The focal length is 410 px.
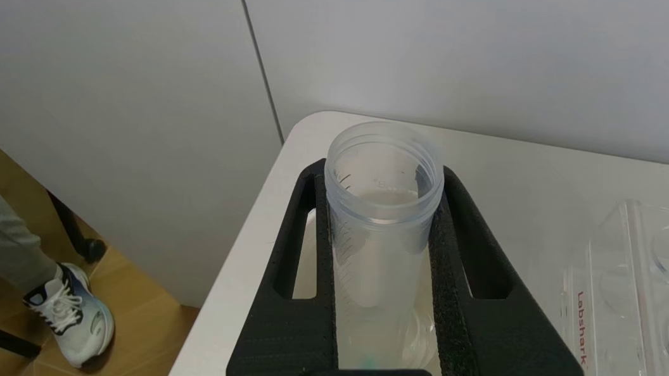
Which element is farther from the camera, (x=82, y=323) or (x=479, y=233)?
(x=82, y=323)

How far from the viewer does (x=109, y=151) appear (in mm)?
514

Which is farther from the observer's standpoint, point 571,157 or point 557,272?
point 571,157

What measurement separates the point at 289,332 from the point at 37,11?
39.5 centimetres

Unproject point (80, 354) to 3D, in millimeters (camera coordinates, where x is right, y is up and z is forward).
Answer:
(-591, -388, 952)

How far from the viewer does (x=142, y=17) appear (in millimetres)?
311

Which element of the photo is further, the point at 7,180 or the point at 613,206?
the point at 7,180

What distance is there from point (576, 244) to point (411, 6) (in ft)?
0.596

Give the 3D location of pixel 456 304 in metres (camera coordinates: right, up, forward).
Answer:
(0.024, -0.023, 0.079)

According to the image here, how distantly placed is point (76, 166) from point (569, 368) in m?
0.652

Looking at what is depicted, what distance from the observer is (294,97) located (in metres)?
0.341

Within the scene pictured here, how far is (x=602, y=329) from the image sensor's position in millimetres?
174

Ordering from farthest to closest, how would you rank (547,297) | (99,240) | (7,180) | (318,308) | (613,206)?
(7,180)
(99,240)
(613,206)
(547,297)
(318,308)

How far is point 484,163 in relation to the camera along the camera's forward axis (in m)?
0.302

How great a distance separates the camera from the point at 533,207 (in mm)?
276

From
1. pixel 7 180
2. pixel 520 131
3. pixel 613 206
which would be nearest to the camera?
pixel 613 206

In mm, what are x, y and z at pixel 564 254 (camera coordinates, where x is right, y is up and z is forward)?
(144, -42, 253)

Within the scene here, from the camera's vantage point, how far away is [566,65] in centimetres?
25.0

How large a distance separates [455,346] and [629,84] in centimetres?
25.3

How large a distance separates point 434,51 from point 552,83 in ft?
0.259

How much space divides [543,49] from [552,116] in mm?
58

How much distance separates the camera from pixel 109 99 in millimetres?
418

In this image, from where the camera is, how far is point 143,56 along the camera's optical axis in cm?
34.7
